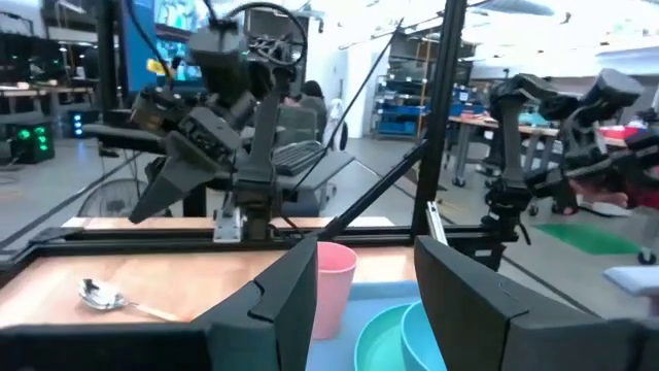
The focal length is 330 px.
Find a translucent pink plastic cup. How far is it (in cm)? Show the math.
Location: (337, 257)
Endpoints: (331, 337), (338, 244)
Apparent span = sqrt((338 - 331)^2 + (337 - 244)^2) = 93 px
Physical span ≈ 12.3 cm
Distance from the camera = focal length * physical span / apparent span = 330 * 12.3 / 93 = 43.6 cm
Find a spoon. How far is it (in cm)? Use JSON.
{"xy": [101, 297], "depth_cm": 47.1}
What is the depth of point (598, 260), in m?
2.659
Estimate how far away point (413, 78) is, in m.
5.551
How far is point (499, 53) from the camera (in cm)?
521.7
